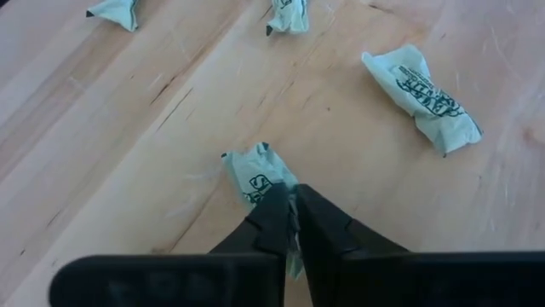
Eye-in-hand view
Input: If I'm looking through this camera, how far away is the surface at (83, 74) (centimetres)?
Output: 14.6 cm
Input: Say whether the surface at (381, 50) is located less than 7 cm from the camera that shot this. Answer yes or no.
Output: no
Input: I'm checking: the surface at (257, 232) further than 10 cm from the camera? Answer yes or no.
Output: no
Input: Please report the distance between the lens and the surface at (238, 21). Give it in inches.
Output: 5.8 in
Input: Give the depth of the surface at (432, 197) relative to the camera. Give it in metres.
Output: 0.107 m
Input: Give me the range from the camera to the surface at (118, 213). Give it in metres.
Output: 0.118 m
